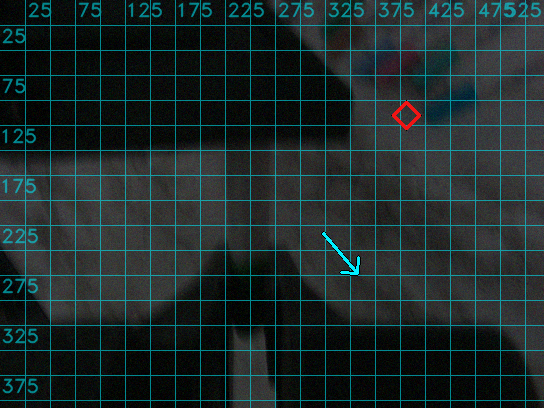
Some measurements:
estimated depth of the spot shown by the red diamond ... 9.9 inches
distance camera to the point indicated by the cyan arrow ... 10.2 inches
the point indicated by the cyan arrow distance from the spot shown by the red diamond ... 4.4 inches
